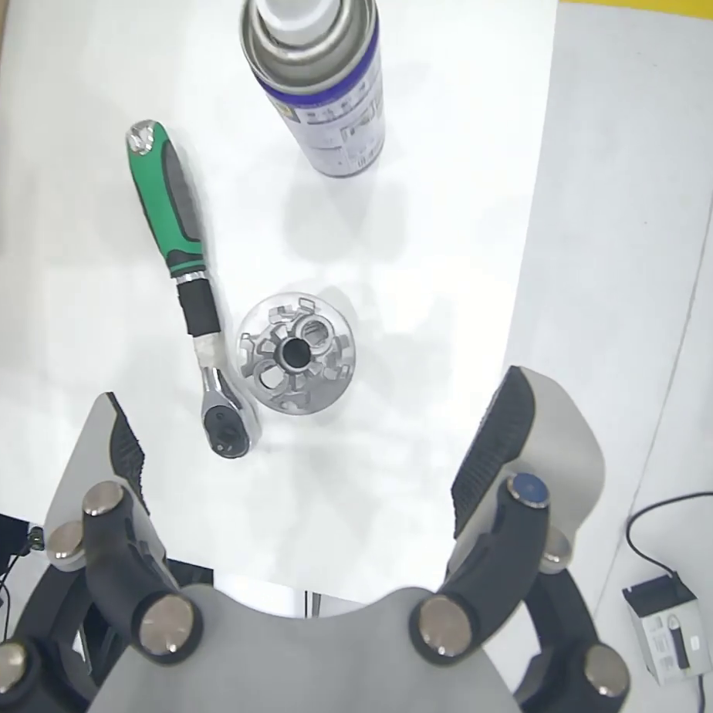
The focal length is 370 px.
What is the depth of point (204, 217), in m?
0.231
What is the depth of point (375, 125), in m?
0.163
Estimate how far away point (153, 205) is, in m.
0.210
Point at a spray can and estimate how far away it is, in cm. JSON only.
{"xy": [319, 86], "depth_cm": 11.6}
